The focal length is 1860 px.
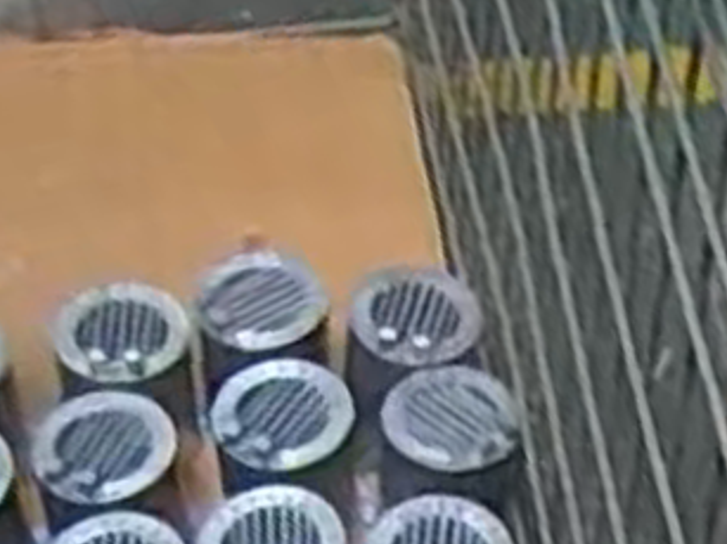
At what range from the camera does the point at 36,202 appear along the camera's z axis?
1480 millimetres

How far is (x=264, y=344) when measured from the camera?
1.197 m

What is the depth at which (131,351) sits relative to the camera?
1198 millimetres

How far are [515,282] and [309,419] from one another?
0.511 ft

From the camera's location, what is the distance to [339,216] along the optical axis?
1459mm

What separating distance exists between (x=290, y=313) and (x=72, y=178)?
12.93 inches

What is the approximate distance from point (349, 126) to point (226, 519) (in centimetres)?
44.7

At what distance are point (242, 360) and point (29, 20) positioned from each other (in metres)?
1.032

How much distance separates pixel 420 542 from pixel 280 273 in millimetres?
235

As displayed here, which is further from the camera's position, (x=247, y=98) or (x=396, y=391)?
(x=247, y=98)

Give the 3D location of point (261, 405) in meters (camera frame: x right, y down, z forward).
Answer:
(-0.063, 0.084, 1.162)

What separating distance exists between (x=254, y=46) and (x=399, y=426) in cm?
47.4

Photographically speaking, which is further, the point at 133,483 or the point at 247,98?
the point at 247,98

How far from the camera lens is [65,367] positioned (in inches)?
47.31

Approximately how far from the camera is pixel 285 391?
1171 millimetres

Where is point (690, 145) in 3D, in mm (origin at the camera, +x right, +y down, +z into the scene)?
(116, -45, 658)

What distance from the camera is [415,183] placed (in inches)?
57.58

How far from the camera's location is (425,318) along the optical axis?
1206 mm

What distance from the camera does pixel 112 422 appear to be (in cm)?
114.4

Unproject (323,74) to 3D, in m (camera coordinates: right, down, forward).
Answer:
(-0.031, -0.156, 1.493)
